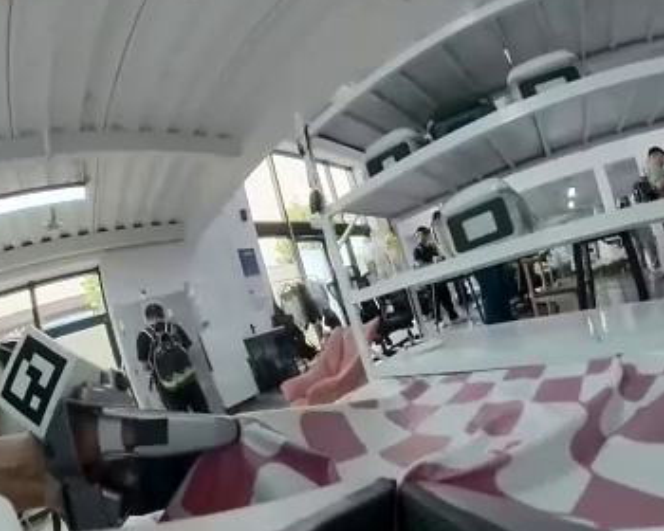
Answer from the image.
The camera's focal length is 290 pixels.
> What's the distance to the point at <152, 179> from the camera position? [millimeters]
~3154 mm
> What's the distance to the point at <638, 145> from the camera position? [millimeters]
~4268 mm
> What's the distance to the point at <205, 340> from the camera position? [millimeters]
~4091 mm
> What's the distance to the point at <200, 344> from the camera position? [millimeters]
~3686 mm
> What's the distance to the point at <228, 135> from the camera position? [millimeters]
~2931 mm
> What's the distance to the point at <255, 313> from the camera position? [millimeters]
~4762 mm
